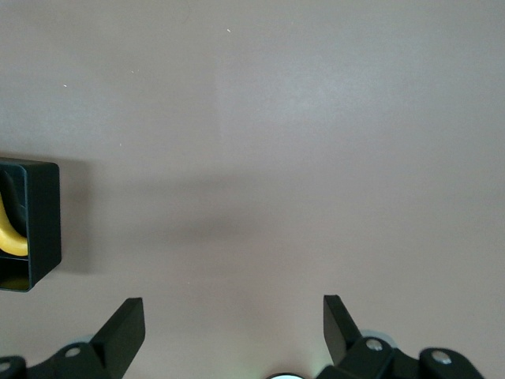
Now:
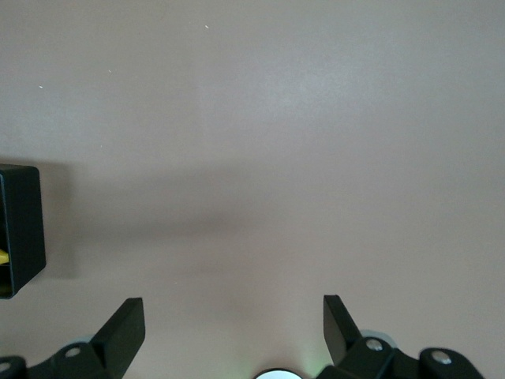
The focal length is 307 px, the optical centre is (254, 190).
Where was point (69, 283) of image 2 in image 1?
[82, 279]
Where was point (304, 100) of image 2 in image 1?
[323, 105]
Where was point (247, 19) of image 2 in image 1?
[268, 24]
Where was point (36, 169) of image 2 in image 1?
[57, 165]
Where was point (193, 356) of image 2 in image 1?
[203, 358]
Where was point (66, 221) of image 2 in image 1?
[83, 218]
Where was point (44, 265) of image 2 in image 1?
[59, 261]
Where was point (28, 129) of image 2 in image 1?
[50, 126]
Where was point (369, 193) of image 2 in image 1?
[385, 198]
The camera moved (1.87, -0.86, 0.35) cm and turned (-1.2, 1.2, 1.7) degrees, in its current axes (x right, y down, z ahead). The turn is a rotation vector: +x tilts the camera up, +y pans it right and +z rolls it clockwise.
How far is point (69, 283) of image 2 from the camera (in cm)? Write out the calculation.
Match in image 1: (82, 279)
Lens distortion: small
With the camera's turn undone = (82, 279) rotated by (1.2, -1.2, -1.7) degrees = (77, 278)
Shift in x = 77 − 69 = 8 px, too small to triangulate
Depth ≈ 66.8 cm
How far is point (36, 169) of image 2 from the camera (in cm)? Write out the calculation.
Match in image 1: (57, 165)
Lens distortion: small
With the camera's turn undone = (57, 165) rotated by (1.2, -1.2, -1.7) degrees = (47, 164)
Shift in x = 47 − 36 = 11 px
Pixels from centre = 47 − 254 = -207 px
Depth = (focal length × move right − pixels from centre × move ahead) / shift = (307 × 1.87 − (-207) × 0.35) / 11 = (574.09 − (-72.45)) / 11 = 646.54 / 11 = 58.8 cm
